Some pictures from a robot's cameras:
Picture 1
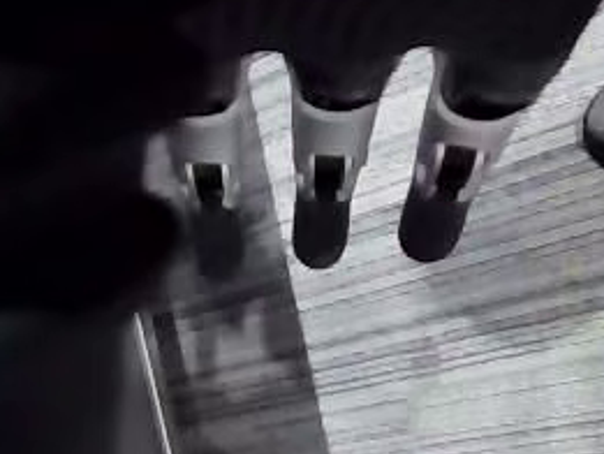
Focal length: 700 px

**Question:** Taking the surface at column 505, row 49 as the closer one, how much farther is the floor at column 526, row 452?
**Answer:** about 496 millimetres

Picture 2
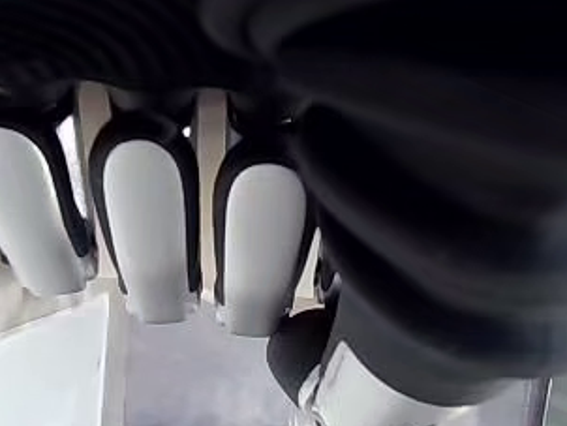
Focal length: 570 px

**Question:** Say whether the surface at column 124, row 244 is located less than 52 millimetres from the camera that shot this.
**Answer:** no

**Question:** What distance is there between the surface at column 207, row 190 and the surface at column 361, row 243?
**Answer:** about 42 millimetres

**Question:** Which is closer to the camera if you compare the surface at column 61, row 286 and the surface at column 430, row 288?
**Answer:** the surface at column 430, row 288

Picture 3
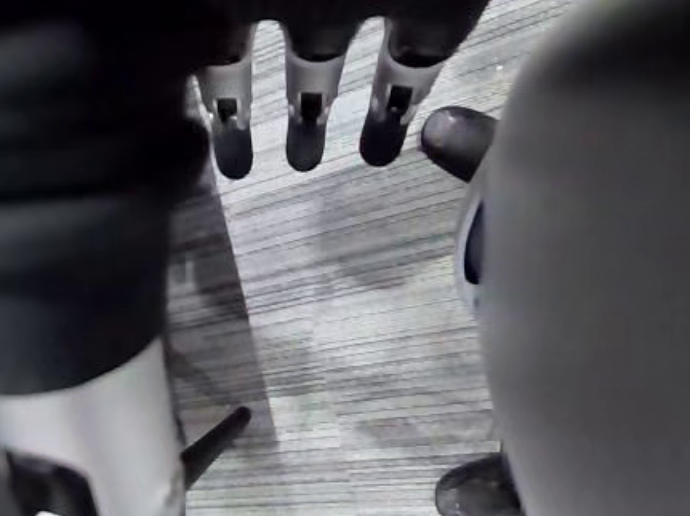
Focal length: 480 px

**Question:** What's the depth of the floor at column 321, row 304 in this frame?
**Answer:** about 633 millimetres

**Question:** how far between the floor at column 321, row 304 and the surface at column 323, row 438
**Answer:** about 183 millimetres

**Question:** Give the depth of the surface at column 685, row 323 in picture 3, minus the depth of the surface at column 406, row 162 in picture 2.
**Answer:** 56 millimetres

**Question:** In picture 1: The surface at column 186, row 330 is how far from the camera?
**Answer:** about 737 millimetres

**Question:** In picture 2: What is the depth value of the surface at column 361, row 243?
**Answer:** about 73 millimetres

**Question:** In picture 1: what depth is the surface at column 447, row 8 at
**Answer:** about 82 millimetres

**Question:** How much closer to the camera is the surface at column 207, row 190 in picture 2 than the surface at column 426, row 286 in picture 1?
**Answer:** 522 millimetres

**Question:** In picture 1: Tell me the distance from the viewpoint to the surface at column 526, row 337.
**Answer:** about 593 millimetres

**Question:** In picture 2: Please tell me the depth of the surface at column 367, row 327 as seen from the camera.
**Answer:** about 80 millimetres

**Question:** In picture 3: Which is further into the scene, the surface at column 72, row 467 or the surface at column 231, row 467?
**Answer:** the surface at column 231, row 467

